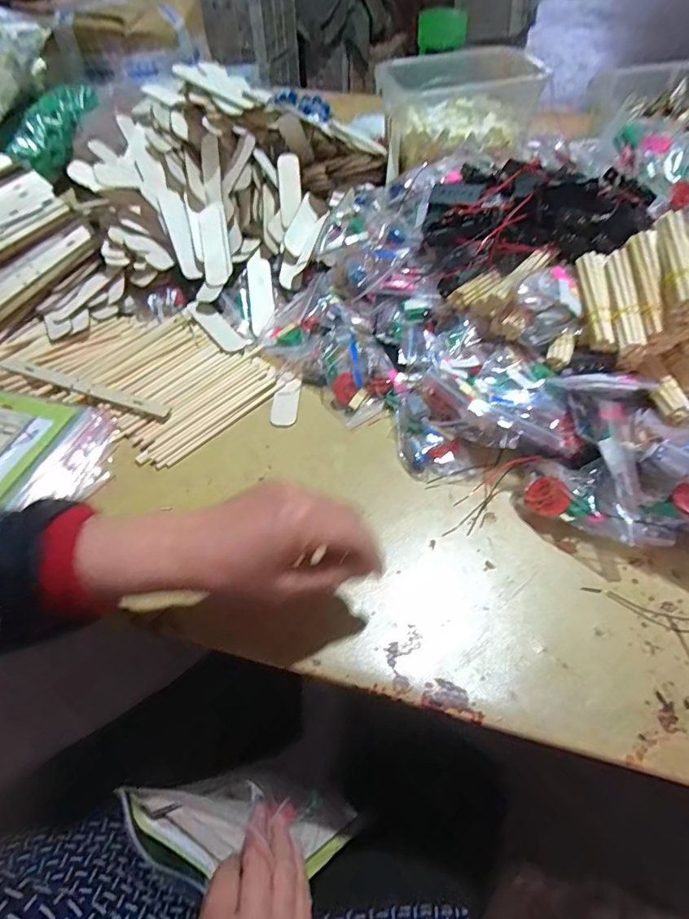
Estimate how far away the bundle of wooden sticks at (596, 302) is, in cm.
41.4
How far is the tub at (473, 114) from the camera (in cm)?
73.5
